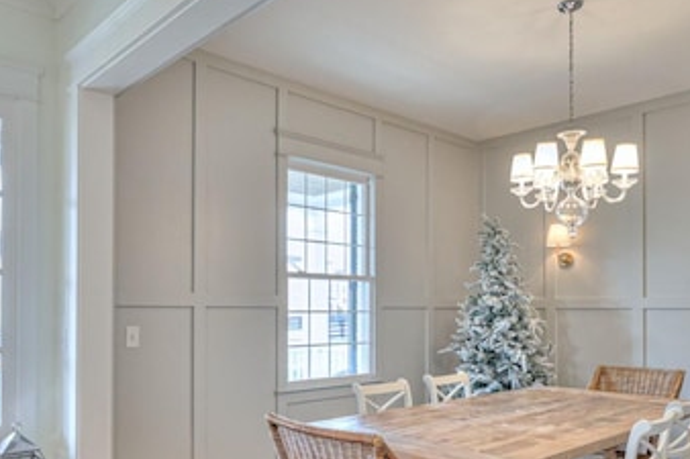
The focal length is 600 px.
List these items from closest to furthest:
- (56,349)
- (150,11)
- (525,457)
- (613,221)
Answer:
(525,457) < (150,11) < (56,349) < (613,221)

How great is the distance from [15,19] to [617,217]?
15.0 feet

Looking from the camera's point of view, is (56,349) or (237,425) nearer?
(56,349)

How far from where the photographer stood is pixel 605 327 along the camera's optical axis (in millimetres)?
5197

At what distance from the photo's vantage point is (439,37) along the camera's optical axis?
3.87m

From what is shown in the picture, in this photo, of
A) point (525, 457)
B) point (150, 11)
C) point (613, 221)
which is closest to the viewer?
point (525, 457)

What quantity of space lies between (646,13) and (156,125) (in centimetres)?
286

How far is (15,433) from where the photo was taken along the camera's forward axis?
2.83 meters

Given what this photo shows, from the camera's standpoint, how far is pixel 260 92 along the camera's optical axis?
4308 mm

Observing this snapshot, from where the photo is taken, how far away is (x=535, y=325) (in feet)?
16.3

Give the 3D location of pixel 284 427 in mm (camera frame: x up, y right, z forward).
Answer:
(-708, -218, 2046)

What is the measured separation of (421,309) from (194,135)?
2582 millimetres

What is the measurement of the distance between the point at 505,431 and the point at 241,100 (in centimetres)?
275

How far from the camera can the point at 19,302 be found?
9.74 feet

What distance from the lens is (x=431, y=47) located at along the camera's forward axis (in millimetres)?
4011

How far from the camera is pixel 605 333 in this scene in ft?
17.0

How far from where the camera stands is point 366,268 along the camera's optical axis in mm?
4977

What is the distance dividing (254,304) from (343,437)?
2.31 meters

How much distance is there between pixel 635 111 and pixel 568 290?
1.54 meters

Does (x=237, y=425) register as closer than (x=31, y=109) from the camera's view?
No

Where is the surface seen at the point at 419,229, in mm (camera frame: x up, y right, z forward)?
(-29, 637, 5453)

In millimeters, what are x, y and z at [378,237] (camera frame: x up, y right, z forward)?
(-93, 258, 5059)

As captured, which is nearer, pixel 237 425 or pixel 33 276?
pixel 33 276
